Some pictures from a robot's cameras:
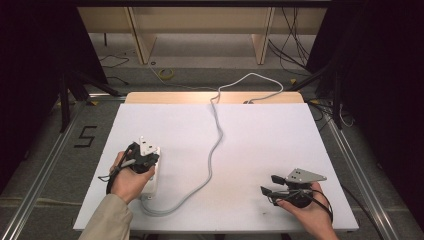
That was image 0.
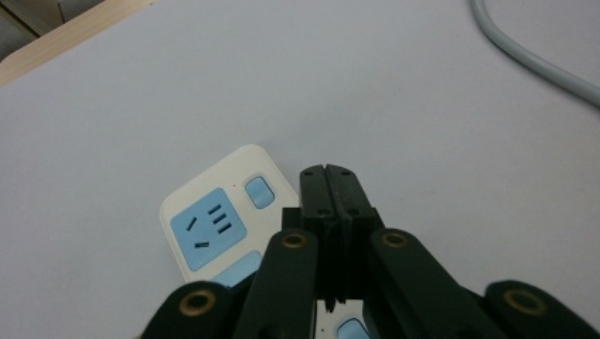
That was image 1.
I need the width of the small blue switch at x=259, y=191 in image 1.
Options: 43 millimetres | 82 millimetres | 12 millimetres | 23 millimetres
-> 12 millimetres
